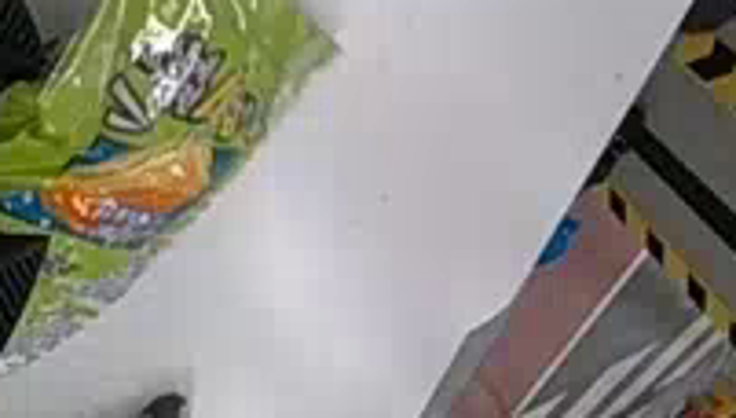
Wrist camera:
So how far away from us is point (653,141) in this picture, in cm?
160.9 centimetres
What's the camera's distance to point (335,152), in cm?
39.7 centimetres
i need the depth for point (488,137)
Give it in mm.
471 millimetres
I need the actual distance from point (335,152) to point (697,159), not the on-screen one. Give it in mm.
2324 millimetres
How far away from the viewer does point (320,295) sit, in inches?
20.5 inches
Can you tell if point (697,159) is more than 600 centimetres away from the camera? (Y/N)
N
